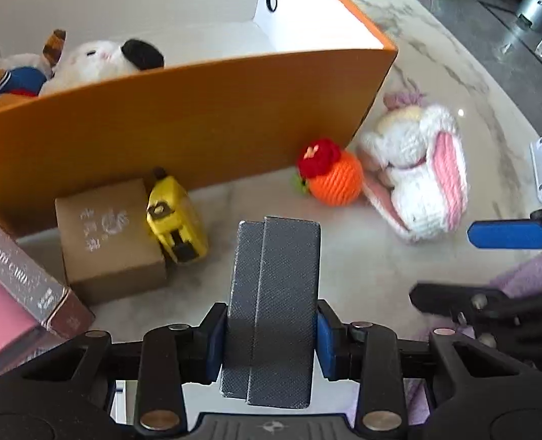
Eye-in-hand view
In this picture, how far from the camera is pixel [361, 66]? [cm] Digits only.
22.7
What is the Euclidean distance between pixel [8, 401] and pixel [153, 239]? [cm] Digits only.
15.5
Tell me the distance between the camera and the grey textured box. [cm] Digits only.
13.2
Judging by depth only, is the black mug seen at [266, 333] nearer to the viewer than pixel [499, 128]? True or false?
Can't see any black mug
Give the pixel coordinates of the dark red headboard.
Not in this picture
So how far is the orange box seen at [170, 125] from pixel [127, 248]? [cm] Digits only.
7.4
